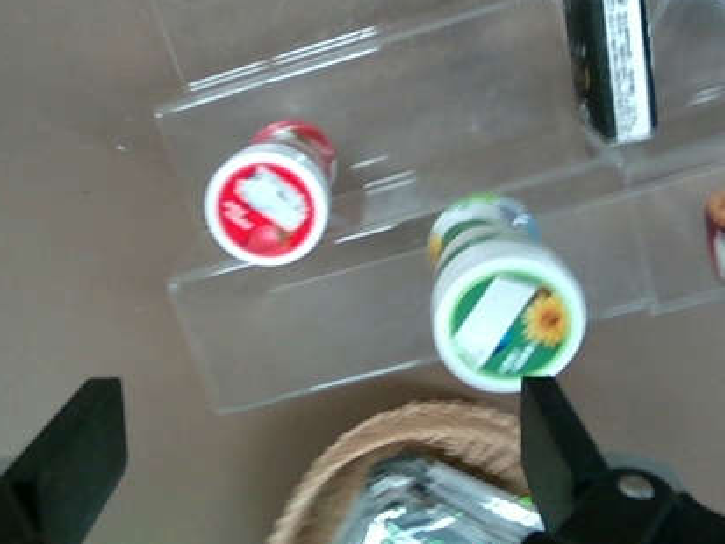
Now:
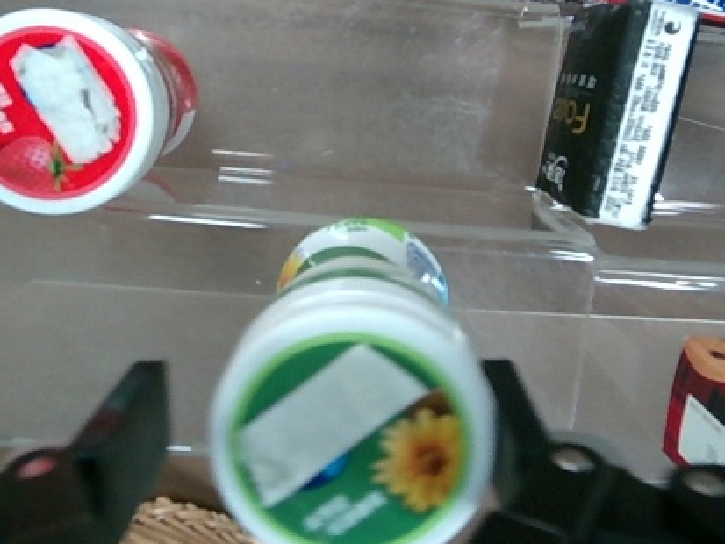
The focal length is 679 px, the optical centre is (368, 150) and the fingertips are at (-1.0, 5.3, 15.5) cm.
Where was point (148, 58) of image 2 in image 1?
[303, 157]
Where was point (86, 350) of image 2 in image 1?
[336, 325]
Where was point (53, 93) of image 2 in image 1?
[264, 199]
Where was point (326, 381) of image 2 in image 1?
[486, 300]
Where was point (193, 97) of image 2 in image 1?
[330, 148]
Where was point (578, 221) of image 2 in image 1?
[606, 147]
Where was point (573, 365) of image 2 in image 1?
[633, 240]
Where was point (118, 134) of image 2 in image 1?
[306, 207]
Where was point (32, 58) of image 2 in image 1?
[245, 185]
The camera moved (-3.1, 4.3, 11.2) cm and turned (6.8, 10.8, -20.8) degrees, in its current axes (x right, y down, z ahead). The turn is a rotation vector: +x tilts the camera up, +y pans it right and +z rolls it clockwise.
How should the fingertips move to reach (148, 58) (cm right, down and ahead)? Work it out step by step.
Match in image 1: (303, 157)
Lens distortion: small
With the camera's turn undone = (303, 157) rotated by (-6.8, -10.8, 20.8) degrees = (159, 190)
Parallax in y = 190 - 58 = 132 px
Pixels from centre = 190 - 150 = 40 px
Depth = (focal length * move down - pixels from centre * move ahead) / parallax = (679 * 4.3 - 40 * 11.2) / 132 = (2919.7 - 448) / 132 = 2471.7 / 132 = 18.7 cm
Right of the camera = (x - centre x) * depth / focal length = (148 - 368) * 18.7 / 679 = -6.1 cm
Down from the camera = (y - centre y) * depth / focal length = (58 - 150) * 18.7 / 679 = -2.5 cm
From the fingertips = (right, down, depth) - fingertips = (-6.1, -2.5, 18.7) - (-1.0, 5.3, 15.5) = (-5.1, -7.8, 3.2) cm
Between the fingers? no
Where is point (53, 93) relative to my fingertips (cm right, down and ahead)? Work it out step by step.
Match in image 1: (264, 199)
Lens distortion: small
With the camera's turn undone = (264, 199) rotated by (-6.8, -10.8, 20.8) degrees = (101, 217)
Parallax in y = 217 - 93 = 124 px
Pixels from centre = 217 - 150 = 67 px
Depth = (focal length * move down - pixels from centre * move ahead) / parallax = (679 * 4.3 - 67 * 11.2) / 124 = (2919.7 - 750.4) / 124 = 2169.3 / 124 = 17.5 cm
Right of the camera = (x - centre x) * depth / focal length = (53 - 368) * 17.5 / 679 = -8.1 cm
Down from the camera = (y - centre y) * depth / focal length = (93 - 150) * 17.5 / 679 = -1.5 cm
From the fingertips = (right, down, depth) - fingertips = (-8.1, -1.5, 17.5) - (-1.0, 5.3, 15.5) = (-7.1, -6.8, 2.0) cm
Between the fingers? no
